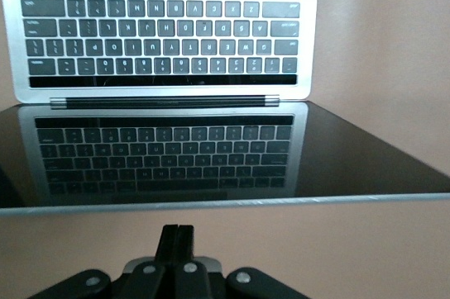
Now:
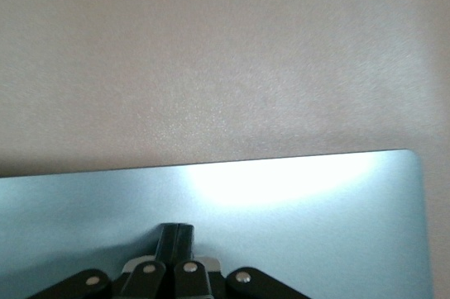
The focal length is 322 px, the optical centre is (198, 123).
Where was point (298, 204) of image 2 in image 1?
out of view
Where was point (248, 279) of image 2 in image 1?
on the gripper
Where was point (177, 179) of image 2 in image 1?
out of view
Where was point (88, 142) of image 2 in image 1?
out of view
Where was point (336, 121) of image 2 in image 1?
out of view
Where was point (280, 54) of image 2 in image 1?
out of view
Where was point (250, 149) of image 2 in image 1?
out of view
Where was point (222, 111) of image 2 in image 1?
out of view
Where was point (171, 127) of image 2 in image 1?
out of view
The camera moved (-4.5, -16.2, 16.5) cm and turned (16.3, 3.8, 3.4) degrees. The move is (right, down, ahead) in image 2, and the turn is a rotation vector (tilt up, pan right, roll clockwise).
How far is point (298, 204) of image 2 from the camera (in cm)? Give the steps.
Same point in image 1: out of view, so can't triangulate
Depth ≈ 17.7 cm
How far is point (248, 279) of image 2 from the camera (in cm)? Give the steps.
Same point in image 1: it moves with the camera, so can't triangulate
Depth ≈ 10.7 cm
